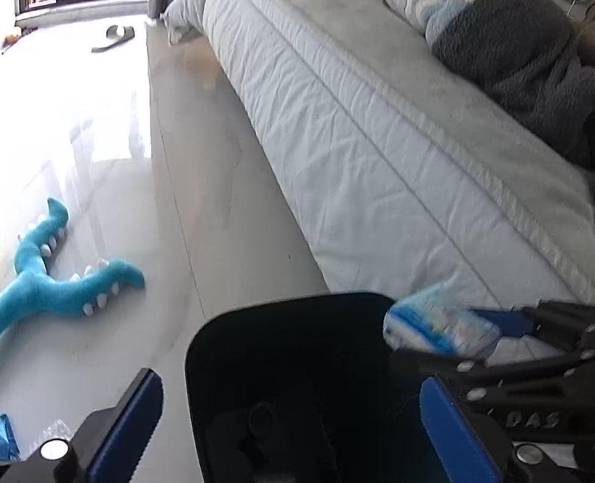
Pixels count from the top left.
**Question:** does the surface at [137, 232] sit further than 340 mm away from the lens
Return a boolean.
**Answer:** true

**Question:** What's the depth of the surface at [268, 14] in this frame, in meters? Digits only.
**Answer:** 0.579

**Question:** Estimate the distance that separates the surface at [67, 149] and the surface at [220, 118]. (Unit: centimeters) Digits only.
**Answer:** 42.5

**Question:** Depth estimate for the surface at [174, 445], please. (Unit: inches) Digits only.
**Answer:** 17.6

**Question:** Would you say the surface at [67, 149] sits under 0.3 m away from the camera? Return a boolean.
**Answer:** false

